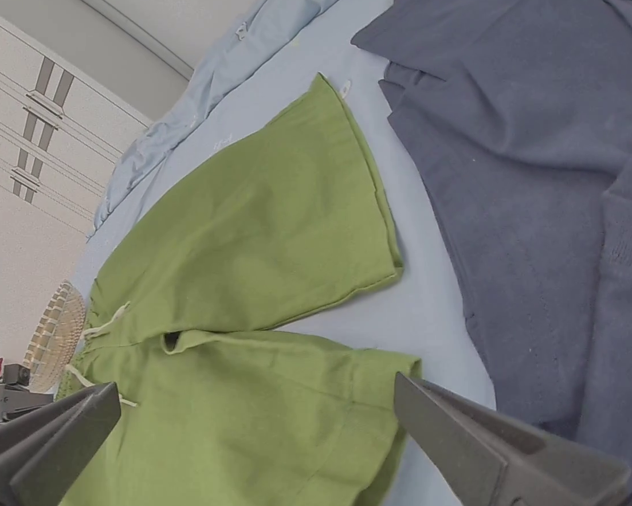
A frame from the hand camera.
<question>Which has the larger depth value, the spot at pixel x=114, y=83 or the spot at pixel x=66, y=196?
Options: the spot at pixel x=66, y=196 | the spot at pixel x=114, y=83</question>
<answer>the spot at pixel x=66, y=196</answer>
<question>Give me the depth of the spot at pixel x=152, y=49.
Options: 0.664 metres | 1.292 metres | 2.514 metres | 4.891 metres</question>
<answer>1.292 metres</answer>
<question>Need the closer of the spot at pixel x=12, y=126 and the spot at pixel x=501, y=397 to the camera.
Options: the spot at pixel x=12, y=126 | the spot at pixel x=501, y=397</question>
<answer>the spot at pixel x=501, y=397</answer>
<question>Tell me if the spot at pixel x=13, y=197 is nearer to the camera than 1 metre.
Options: Yes | No</question>
<answer>No</answer>
<question>what depth is the spot at pixel x=173, y=497 at
Options: 0.147 metres | 0.245 metres</question>
<answer>0.147 metres</answer>
<question>what is distance between the spot at pixel x=501, y=397 and the spot at pixel x=173, y=497
Options: 0.194 metres | 0.308 metres | 0.122 metres</question>
<answer>0.194 metres</answer>
